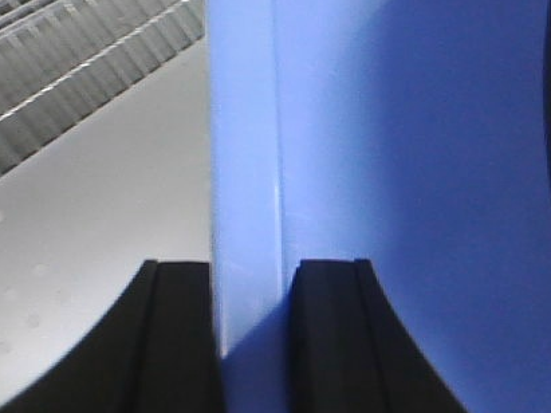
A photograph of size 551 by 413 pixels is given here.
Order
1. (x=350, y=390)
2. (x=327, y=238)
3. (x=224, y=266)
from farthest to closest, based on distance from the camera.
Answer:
1. (x=327, y=238)
2. (x=224, y=266)
3. (x=350, y=390)

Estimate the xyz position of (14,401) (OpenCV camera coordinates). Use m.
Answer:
(-0.027, 0.020, 0.071)

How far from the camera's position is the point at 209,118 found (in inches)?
4.47

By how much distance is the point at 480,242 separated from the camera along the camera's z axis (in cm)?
17.6

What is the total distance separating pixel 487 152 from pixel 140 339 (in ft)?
0.42

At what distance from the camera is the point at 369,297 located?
0.10 metres

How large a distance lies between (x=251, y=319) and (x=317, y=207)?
0.07 meters

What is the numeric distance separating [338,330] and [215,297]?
0.02 meters

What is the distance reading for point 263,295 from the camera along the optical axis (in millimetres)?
103

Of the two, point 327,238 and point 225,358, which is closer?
point 225,358

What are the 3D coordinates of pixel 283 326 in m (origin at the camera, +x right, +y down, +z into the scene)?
(0.001, 0.018, 0.102)

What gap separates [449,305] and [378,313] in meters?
0.08

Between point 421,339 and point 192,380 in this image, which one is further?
point 421,339

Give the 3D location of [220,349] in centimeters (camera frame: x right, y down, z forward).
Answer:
(-0.8, 2.0, 9.6)

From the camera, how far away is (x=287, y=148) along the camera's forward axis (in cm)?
16.6

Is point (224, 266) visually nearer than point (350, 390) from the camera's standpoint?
No

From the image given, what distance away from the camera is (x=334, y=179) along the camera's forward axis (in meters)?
0.17

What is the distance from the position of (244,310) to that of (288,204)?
0.07 m

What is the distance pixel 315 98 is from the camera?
0.567 ft

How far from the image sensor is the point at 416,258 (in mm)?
171

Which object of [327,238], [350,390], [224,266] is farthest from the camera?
[327,238]

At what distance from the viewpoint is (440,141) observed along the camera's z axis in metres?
0.18

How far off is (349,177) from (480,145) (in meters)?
0.04
